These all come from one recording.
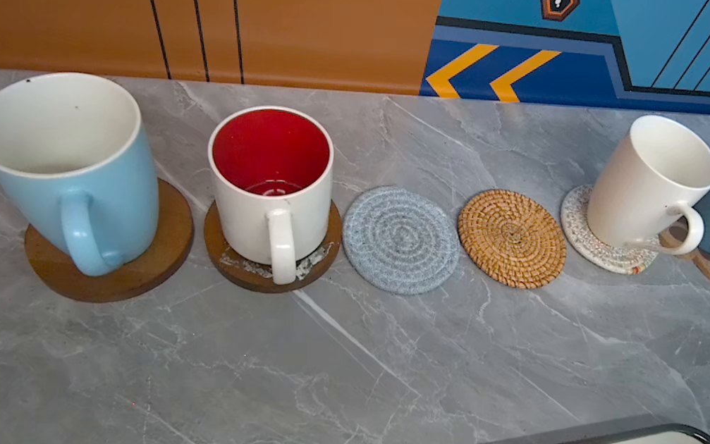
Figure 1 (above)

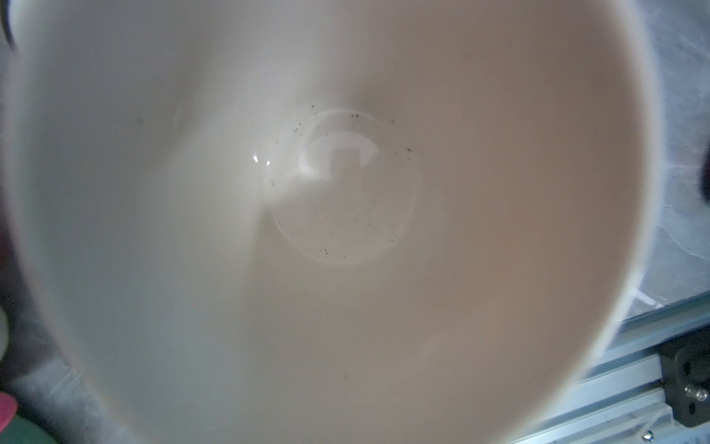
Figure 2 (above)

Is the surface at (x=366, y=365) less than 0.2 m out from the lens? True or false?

True

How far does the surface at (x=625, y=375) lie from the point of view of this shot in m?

0.21 m

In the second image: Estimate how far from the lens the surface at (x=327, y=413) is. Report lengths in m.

0.06 m

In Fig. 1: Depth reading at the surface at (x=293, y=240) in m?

0.33 m

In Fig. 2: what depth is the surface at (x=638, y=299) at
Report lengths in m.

0.20 m

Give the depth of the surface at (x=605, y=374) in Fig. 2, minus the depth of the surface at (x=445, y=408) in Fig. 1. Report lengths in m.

-0.13 m

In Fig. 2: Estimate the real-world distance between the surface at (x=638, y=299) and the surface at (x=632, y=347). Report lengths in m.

0.04 m

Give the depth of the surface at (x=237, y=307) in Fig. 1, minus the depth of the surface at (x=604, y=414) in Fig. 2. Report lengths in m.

0.16 m

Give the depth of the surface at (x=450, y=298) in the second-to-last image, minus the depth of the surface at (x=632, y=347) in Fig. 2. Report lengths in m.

0.19 m

